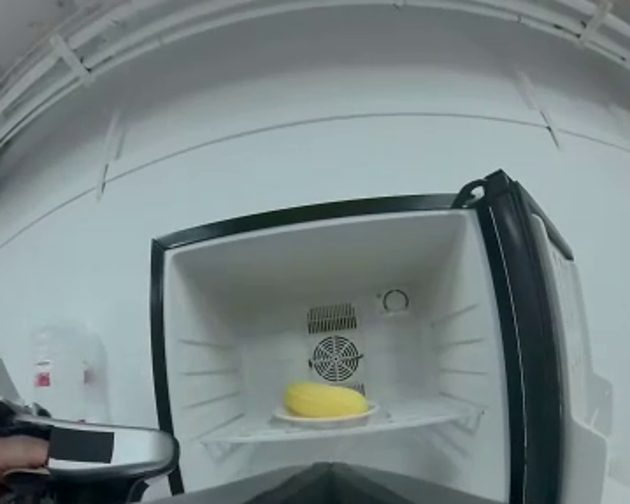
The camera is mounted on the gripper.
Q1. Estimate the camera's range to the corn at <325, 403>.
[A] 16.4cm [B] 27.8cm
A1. B

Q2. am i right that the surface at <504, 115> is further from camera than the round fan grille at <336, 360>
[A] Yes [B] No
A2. A

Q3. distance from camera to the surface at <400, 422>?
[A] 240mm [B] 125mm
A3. A

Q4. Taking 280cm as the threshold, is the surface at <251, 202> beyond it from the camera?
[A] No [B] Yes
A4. A

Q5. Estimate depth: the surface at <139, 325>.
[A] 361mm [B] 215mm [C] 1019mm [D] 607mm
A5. C

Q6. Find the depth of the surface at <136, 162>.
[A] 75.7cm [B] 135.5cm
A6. B

